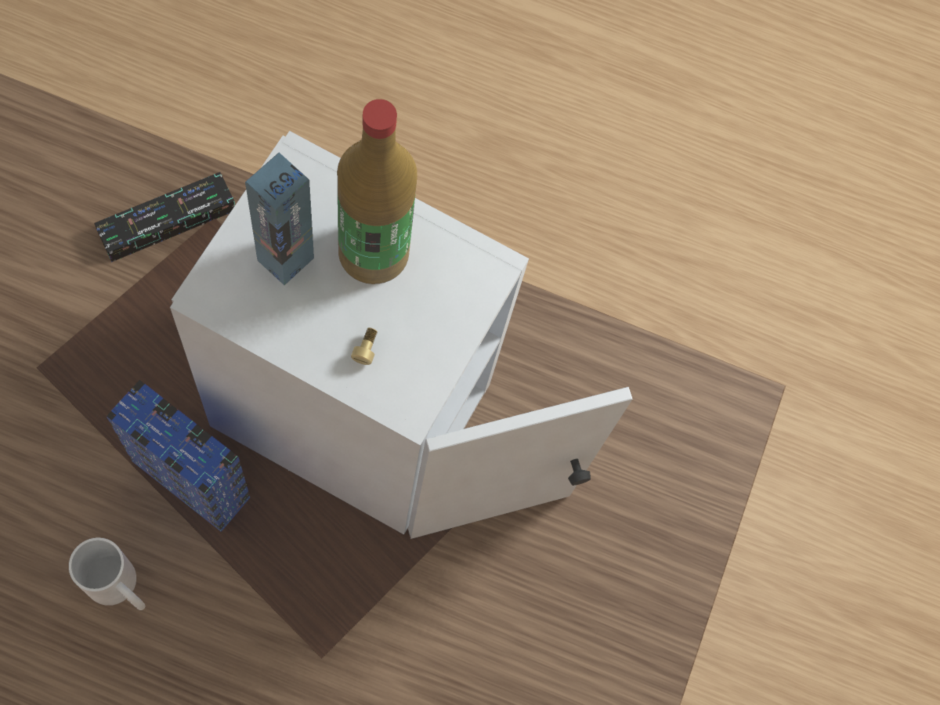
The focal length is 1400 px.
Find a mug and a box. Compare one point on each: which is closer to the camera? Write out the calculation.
Mug: at (101, 570), depth ~ 180.0 cm
Box: at (281, 218), depth ~ 132.4 cm
Comparison: 132.4 < 180.0
Closer: box
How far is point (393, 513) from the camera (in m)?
1.771
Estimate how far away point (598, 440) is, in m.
1.609
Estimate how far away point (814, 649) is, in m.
2.650
